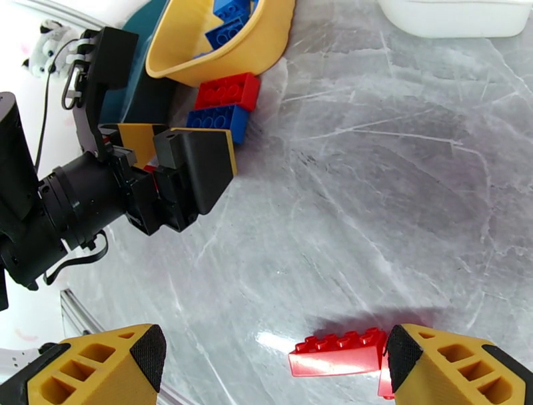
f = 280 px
[request] how far do I still have to push forward to be even with the yellow tray seen at x=256, y=48
Answer in a sentence.
[reply] Moving straight along its axis, the tool tip reaches the level of the yellow tray seen at x=256, y=48 after 183 millimeters.
[request] From the fingertips, how far forward (along the gripper axis) is the red lego seen at x=239, y=89? Answer in a sentence.
[reply] In the pointing direction, the distance still to close between the jaws and the red lego seen at x=239, y=89 is 201 millimeters.
[request] End effector frame, image vertical: up or down toward the red lego seen at x=239, y=89? Answer in a sentence.
[reply] In my own camera frame, to point at the red lego seen at x=239, y=89 I have to go up.
[request] Should the end effector go left or right so it's aligned with the red lego seen at x=239, y=89? Answer in a sentence.
[reply] With the gripper as reference, the red lego seen at x=239, y=89 sits to the left.
[request] The small blue lego seen at x=230, y=117 on the left side of the tool? Return a boolean.
[reply] true
[request] Need the left-right offset of the yellow tray seen at x=256, y=48 wrt the fingertips. Answer in a sentence.
[reply] Relative to the jaws, the side-to-side position of the yellow tray seen at x=256, y=48 is 17 millimeters left.
[request] How far in front of the tool tip does the small blue lego seen at x=230, y=117 sit along the approach axis, ignoring sideways offset? Answer in a sentence.
[reply] The forward distance from the fingertips along the gripper's pointing direction to the small blue lego seen at x=230, y=117 is 198 millimeters.
